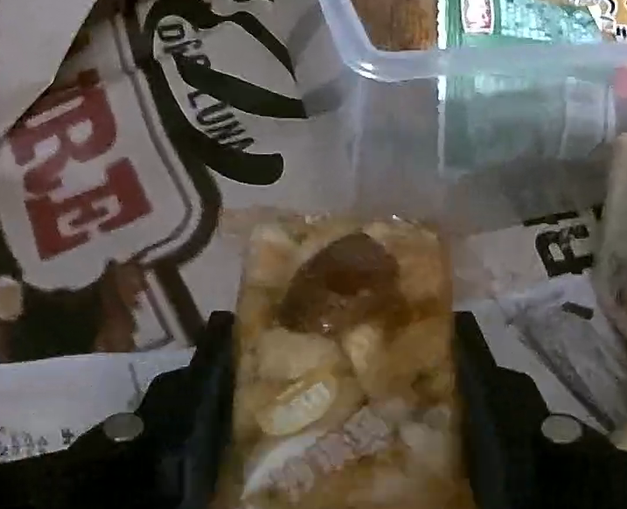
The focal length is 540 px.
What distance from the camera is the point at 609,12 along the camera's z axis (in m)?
0.167

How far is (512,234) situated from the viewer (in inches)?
6.27

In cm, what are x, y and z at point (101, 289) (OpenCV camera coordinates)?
(-5.9, 1.1, 14.0)

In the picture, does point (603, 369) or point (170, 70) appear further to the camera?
point (170, 70)

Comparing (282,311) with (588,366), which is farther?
(588,366)

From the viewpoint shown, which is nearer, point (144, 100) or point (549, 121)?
point (549, 121)

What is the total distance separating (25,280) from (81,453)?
8.1 cm

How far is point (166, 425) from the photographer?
0.083 meters

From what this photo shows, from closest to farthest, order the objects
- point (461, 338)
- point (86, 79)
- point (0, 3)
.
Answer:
point (461, 338) < point (0, 3) < point (86, 79)

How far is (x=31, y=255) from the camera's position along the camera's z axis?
0.143 meters

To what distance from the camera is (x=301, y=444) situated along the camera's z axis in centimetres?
9.3

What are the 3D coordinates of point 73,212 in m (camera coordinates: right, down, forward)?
(-0.074, -0.011, 0.154)

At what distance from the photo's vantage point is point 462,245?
157 mm

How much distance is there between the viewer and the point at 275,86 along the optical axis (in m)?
0.186

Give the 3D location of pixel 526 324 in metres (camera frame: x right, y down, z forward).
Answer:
(0.059, 0.021, 0.141)

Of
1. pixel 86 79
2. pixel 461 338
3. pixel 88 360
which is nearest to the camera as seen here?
pixel 461 338

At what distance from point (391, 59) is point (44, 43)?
0.437 ft

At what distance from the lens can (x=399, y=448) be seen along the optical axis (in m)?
0.093

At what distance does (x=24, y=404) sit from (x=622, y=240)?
162mm

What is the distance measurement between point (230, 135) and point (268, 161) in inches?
0.68

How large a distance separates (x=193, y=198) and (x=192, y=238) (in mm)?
14

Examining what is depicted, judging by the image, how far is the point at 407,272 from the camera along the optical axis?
11.3cm
